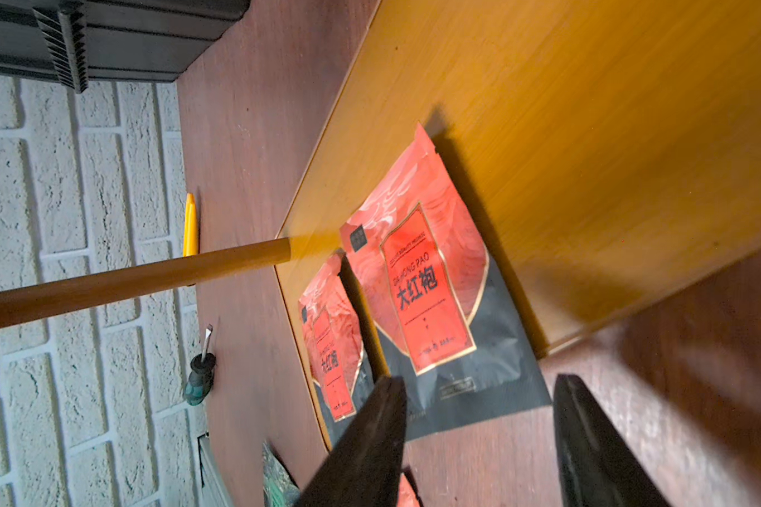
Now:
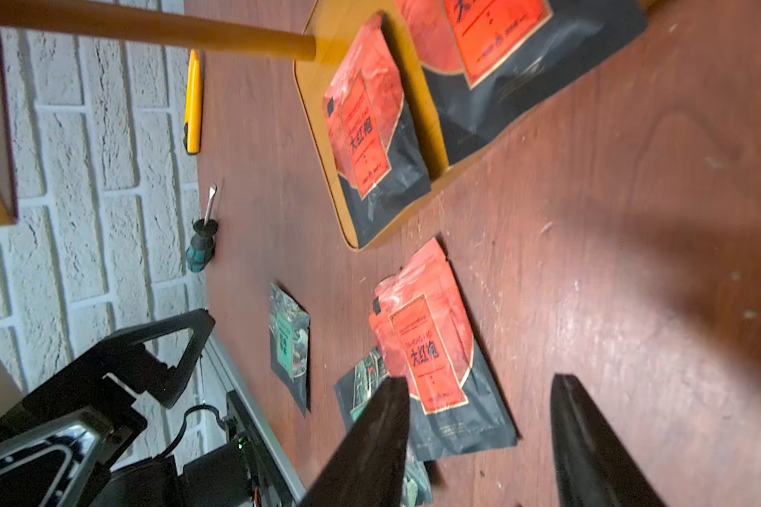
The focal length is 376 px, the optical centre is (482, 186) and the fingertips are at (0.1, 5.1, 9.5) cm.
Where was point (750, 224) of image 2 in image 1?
out of view
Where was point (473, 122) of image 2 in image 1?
[422, 404]
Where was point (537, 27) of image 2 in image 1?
[464, 351]
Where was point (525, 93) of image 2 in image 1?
[463, 405]
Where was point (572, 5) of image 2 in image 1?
[491, 347]
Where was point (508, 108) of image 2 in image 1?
[451, 411]
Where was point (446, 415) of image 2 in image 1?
out of view
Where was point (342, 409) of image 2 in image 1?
out of view
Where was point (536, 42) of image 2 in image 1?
[465, 363]
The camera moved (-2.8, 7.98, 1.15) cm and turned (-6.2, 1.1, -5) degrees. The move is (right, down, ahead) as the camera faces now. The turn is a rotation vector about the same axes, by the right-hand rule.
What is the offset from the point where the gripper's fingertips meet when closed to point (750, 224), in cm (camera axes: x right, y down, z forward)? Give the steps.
Match in image 1: out of view, so can't triangulate
Depth by eye ≈ 9.4 cm
Right of the camera = (x - centre x) * depth / focal length = (750 - 482) * 9.4 / 376 = 6.7 cm
Down from the camera = (y - centre y) * depth / focal length = (224 - 186) * 9.4 / 376 = 0.9 cm
From the fingertips = (right, down, depth) - fingertips = (6.7, 0.9, 9.4) - (0.1, 5.1, 9.5) = (6.6, -4.2, -0.1) cm
Between the fingers? no
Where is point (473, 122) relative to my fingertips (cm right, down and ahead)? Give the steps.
Match in image 1: (422, 404)
Lens distortion: small, but non-square pixels can throw off triangulation
Depth by eye ≈ 13.5 cm
Right of the camera ≈ -0.3 cm
Down from the camera ≈ -2.1 cm
From the fingertips = (right, down, depth) - fingertips = (-0.3, -2.1, 13.5) - (0.1, 5.1, 9.5) = (-0.4, -7.2, 4.0) cm
Between the fingers? no
